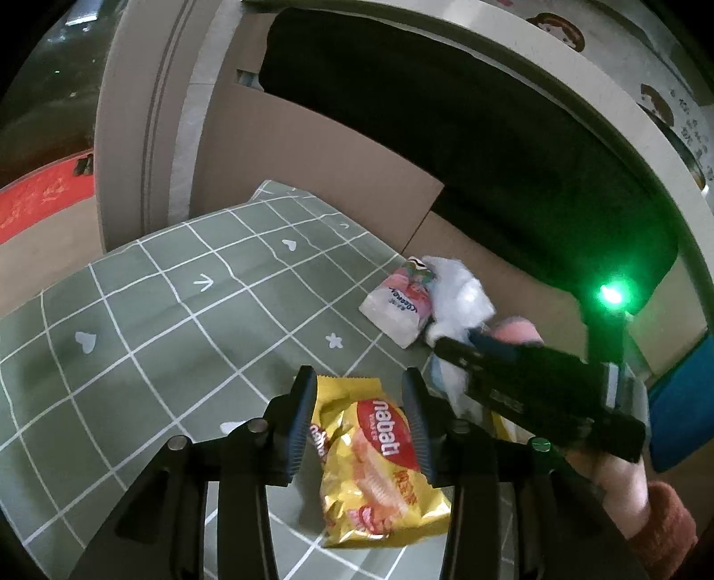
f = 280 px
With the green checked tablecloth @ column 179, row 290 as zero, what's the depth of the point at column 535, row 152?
around 5.1 centimeters

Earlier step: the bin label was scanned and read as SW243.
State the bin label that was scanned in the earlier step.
The scanned bin label was SW243.

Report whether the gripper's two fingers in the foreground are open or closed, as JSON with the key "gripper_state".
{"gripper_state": "open"}

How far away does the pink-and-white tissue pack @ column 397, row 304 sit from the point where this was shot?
around 22.9 centimeters

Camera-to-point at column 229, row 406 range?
around 13.0 centimeters

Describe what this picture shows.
A black two-fingered gripper is positioned around a shiny snack packet on a cloth with a grid pattern, with other small packets and another dark gripper-like device held by a hand nearby.

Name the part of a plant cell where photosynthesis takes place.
Photosynthesis takes place in the chloroplasts.

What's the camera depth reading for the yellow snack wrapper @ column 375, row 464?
around 12.8 centimeters

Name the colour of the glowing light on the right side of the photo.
The glowing light is green.

